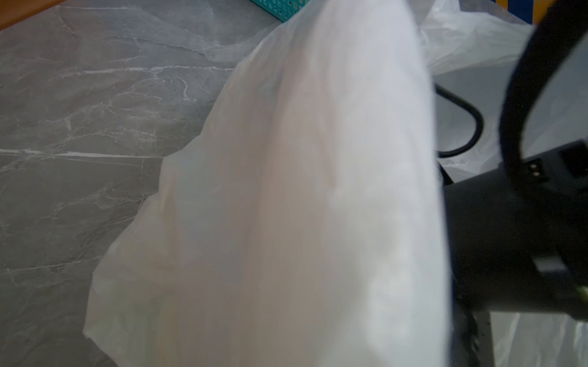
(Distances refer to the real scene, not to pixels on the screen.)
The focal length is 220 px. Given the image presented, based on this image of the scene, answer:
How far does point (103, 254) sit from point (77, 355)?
84 millimetres

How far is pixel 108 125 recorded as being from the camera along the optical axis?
0.287 metres

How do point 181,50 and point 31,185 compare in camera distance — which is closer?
point 31,185

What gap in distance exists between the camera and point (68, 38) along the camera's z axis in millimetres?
330

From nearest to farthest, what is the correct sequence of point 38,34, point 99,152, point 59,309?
point 59,309 < point 99,152 < point 38,34

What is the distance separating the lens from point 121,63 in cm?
32.0

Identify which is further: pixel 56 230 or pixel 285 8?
pixel 285 8

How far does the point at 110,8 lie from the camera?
0.353 metres

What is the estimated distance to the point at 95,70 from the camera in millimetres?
314

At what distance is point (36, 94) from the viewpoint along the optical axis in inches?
11.67

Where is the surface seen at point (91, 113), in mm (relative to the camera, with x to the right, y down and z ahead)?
(-261, -85, 292)

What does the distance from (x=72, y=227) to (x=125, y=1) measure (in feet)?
1.122

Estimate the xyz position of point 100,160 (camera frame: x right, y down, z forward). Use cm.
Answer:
(-23.2, -2.7, 27.2)

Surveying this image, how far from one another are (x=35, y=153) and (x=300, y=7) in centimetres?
38.0

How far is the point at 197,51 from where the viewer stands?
334mm

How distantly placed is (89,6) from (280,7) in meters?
0.301

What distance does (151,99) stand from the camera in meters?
0.303
